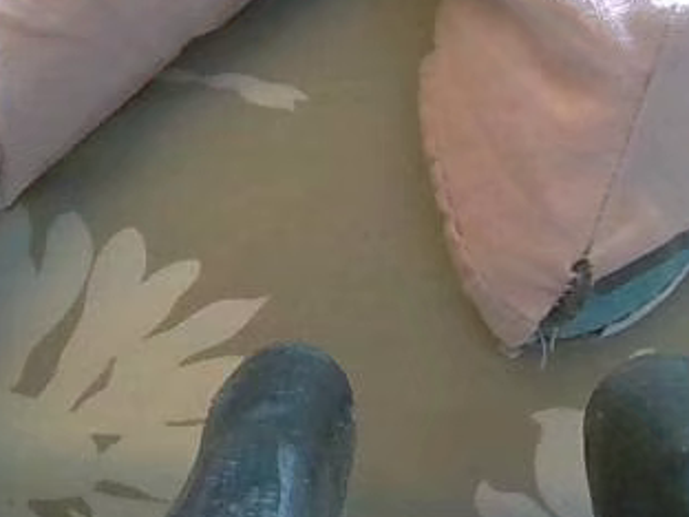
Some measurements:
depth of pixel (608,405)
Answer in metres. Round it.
0.09
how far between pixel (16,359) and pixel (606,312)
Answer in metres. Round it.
0.11
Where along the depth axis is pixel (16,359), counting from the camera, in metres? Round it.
0.18
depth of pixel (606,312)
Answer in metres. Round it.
0.15
